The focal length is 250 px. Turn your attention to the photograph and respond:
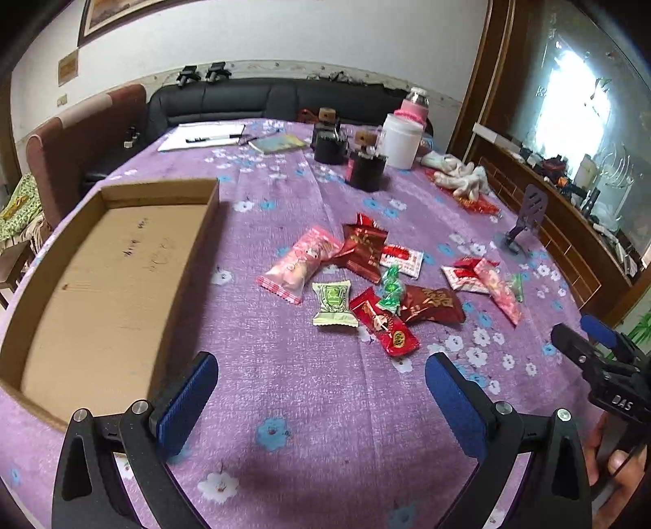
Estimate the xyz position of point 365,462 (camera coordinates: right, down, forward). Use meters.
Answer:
(0.029, 0.122, 0.134)

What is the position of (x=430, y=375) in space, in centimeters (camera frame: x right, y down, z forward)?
(5.1, 4.5, 10.4)

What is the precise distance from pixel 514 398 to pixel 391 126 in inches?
19.59

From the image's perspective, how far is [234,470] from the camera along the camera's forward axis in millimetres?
117

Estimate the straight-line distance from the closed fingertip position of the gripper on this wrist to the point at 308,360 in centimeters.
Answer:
6.0

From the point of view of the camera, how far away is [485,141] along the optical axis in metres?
1.026

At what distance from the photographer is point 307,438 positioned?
0.465ft

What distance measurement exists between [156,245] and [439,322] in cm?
31.0

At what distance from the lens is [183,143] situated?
17.21 inches

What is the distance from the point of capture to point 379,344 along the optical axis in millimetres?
201

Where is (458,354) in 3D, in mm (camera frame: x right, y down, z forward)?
(128, 69, 202)

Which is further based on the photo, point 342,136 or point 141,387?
point 342,136

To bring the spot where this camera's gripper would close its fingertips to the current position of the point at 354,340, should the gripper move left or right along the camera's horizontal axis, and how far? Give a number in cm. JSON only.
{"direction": "right", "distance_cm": 2.8}

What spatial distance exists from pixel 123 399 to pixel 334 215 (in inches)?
11.97

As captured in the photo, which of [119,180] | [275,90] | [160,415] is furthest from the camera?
[275,90]

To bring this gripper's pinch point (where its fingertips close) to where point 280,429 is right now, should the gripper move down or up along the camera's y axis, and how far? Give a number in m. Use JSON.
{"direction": "down", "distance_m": 0.064}

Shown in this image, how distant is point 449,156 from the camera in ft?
1.551

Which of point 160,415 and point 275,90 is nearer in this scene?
point 160,415

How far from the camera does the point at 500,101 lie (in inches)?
34.69

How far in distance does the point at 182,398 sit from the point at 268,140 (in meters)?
0.531

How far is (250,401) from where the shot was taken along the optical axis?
0.503ft

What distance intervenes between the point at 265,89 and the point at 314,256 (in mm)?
1420

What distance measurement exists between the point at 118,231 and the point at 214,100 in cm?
133.5

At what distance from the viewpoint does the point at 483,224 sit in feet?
1.268

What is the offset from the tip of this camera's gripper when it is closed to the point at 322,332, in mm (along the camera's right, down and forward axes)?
(0, 7, 71)

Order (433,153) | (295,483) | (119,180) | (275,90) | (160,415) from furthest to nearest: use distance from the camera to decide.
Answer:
(275,90)
(433,153)
(119,180)
(295,483)
(160,415)

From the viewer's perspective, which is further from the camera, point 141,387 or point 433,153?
point 433,153
